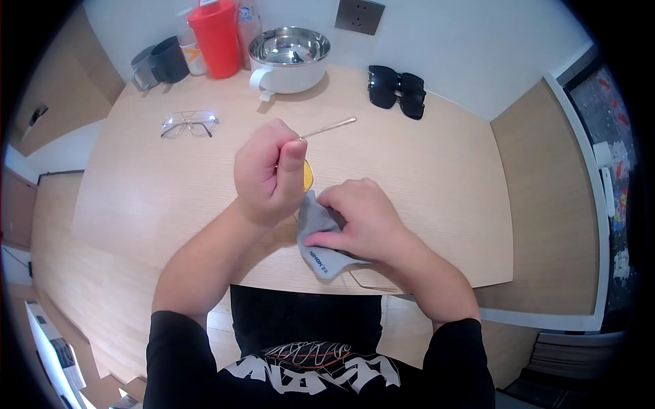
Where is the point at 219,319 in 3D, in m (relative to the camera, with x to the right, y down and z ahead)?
(-0.545, 0.546, 0.936)

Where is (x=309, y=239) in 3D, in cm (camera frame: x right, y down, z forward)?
(-1.5, 2.9, 28.0)

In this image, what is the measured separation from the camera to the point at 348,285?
0.320 m

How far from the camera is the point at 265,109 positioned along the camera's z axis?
0.358 metres

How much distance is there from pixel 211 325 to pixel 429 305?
42.94 inches

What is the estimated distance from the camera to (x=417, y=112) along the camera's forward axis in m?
0.405

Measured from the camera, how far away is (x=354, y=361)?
0.263 m

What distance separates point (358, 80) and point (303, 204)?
35.4 cm

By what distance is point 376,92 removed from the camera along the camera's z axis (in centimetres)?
39.5

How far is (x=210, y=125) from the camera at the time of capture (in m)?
0.328

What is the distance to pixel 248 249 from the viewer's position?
0.235 m

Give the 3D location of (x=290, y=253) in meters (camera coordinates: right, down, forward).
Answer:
(-0.047, 0.054, 0.315)

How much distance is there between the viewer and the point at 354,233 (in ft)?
0.801

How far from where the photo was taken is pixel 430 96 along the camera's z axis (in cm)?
41.0

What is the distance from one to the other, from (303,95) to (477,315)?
53.4 centimetres
